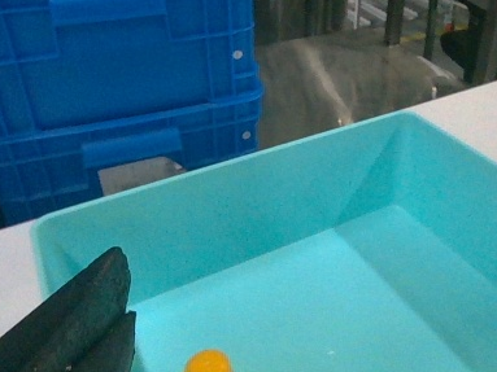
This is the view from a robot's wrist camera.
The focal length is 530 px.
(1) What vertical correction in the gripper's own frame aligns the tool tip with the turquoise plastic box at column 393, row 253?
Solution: 9.8 inches down
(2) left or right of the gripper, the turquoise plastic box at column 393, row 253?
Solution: right
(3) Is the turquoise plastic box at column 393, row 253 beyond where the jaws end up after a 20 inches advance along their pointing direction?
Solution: no
